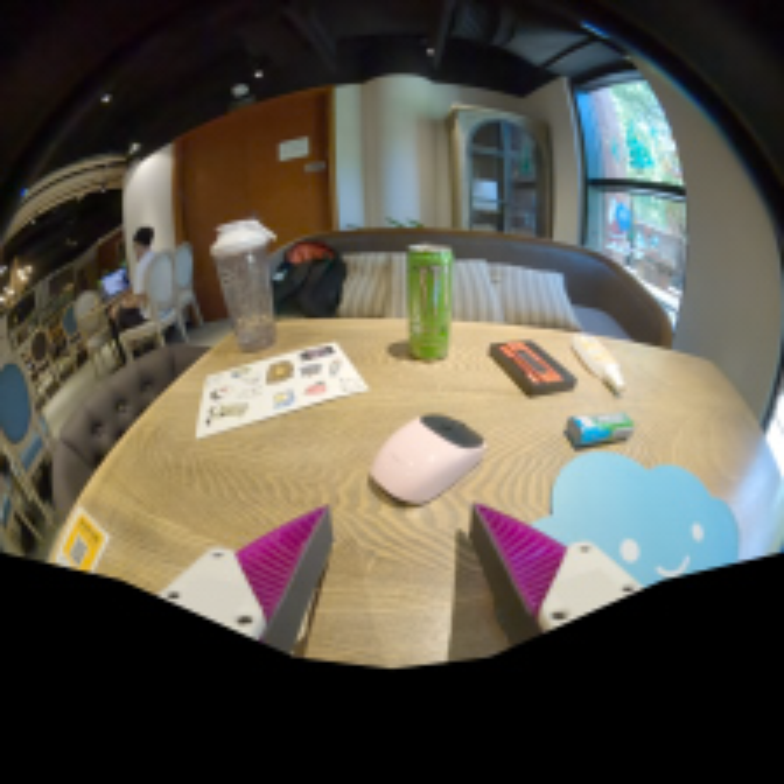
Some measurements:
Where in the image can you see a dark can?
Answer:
No dark can in view, so I can't say.
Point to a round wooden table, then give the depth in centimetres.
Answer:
column 351, row 526, 21.0 centimeters
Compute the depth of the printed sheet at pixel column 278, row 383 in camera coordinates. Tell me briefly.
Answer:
It's 38.3 centimeters away.
